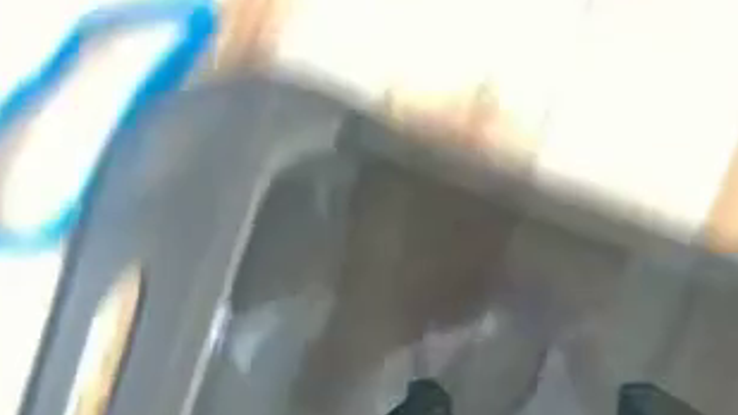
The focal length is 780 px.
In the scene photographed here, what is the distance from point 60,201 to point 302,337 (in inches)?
2.54

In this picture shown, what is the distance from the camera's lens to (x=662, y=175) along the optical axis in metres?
0.186

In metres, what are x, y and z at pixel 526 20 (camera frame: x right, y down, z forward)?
(0.038, -0.044, 0.184)

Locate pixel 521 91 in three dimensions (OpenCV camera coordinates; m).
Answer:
(0.037, -0.028, 0.185)

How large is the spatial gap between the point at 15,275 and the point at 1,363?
23 millimetres

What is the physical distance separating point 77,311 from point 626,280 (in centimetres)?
13.5

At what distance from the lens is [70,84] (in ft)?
0.621

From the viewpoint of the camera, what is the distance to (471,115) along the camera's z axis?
7.35 inches

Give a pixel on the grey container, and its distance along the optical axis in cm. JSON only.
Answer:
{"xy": [416, 273], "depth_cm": 19.1}

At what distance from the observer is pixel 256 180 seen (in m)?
0.190

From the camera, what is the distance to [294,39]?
187 millimetres

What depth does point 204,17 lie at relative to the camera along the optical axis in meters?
0.187

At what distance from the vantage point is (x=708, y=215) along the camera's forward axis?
18.6 cm

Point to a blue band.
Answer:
[82,118]

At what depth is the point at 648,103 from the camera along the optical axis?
18.4 cm

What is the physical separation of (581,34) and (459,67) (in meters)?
0.030
